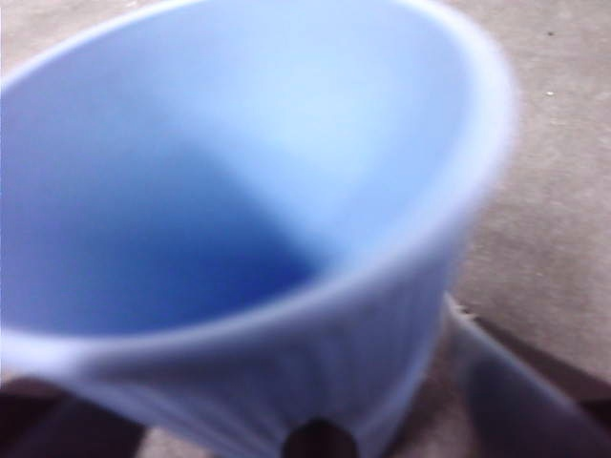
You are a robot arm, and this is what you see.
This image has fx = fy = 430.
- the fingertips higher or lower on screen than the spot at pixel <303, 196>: Lower.
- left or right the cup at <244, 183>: Left.
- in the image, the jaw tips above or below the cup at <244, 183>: Below.
